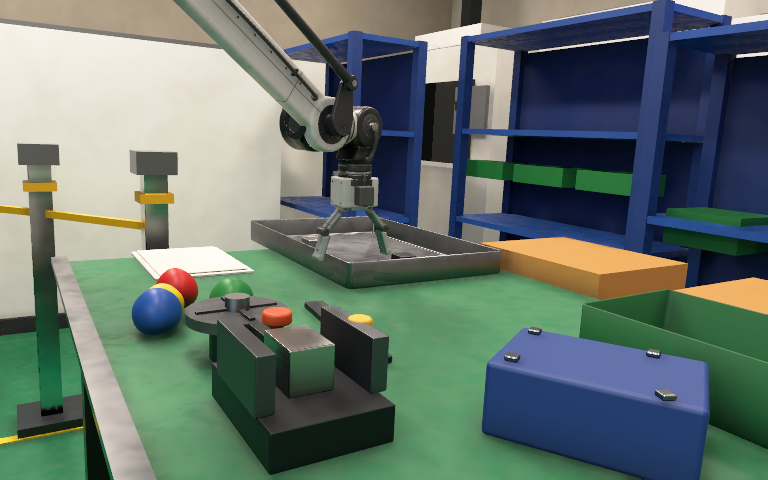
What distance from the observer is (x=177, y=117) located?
3.345 metres

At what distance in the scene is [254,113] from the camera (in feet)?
11.720

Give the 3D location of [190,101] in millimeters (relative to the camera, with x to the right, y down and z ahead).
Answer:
(-1100, -788, 3367)

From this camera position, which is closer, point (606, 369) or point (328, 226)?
point (606, 369)

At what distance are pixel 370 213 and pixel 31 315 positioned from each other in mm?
2743

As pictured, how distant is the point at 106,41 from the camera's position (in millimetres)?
3096

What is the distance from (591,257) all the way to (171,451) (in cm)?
104.8

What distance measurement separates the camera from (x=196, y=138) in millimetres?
3419

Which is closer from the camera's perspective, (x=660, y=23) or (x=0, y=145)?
(x=660, y=23)

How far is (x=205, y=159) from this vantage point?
11.372 feet

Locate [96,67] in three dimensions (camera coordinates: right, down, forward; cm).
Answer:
(-150.1, -90.1, 309.2)

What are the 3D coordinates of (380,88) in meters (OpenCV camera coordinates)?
(-0.023, -0.984, 3.845)

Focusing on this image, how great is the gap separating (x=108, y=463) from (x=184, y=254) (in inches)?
35.13

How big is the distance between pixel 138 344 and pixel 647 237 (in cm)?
216.0

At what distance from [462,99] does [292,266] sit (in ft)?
8.013

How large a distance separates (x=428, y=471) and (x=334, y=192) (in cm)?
65.9

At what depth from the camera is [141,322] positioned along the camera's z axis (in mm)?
829

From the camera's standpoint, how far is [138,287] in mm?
1103

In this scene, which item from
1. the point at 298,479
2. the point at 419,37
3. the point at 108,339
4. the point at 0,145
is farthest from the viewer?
the point at 419,37

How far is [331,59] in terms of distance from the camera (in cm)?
92.6

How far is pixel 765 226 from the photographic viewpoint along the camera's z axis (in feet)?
7.373

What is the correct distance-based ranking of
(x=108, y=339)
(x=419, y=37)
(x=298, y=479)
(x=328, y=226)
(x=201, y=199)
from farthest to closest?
(x=419, y=37) > (x=201, y=199) > (x=328, y=226) > (x=108, y=339) > (x=298, y=479)

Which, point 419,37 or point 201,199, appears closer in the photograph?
point 201,199
